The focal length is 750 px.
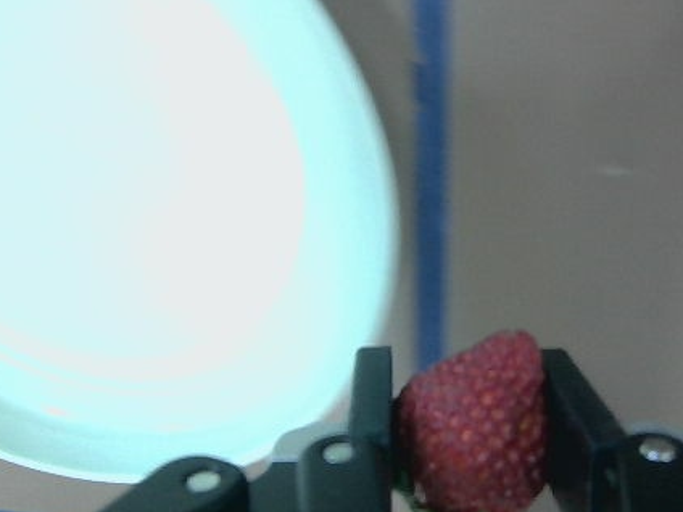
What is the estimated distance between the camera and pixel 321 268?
210 mm

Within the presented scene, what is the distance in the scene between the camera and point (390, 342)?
239 millimetres

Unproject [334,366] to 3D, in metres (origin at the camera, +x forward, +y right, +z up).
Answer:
(0.226, -0.002, -0.032)

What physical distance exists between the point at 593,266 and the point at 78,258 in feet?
0.510

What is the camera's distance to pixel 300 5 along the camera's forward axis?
0.180 metres

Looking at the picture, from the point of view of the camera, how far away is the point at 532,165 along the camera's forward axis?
0.657ft

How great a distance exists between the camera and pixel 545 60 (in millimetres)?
185

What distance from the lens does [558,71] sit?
0.186 meters

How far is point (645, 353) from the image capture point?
8.76 inches

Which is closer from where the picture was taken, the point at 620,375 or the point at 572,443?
the point at 572,443

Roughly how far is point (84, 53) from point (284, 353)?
0.100 m

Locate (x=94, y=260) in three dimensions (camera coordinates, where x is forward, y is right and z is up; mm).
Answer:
(240, -75, -1)

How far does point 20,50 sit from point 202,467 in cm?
14.7

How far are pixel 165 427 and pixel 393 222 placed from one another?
10.2 cm

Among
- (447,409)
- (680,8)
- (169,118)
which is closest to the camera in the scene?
(447,409)

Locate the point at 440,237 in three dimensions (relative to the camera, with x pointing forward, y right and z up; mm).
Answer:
(217, 29, 5)

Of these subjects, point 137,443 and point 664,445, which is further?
point 137,443

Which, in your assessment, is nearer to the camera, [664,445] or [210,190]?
[664,445]

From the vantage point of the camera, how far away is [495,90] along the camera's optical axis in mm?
192

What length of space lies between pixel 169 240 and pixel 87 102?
4.6 cm

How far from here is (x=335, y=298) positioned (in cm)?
20.9

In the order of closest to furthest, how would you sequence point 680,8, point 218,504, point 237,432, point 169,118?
1. point 218,504
2. point 680,8
3. point 169,118
4. point 237,432
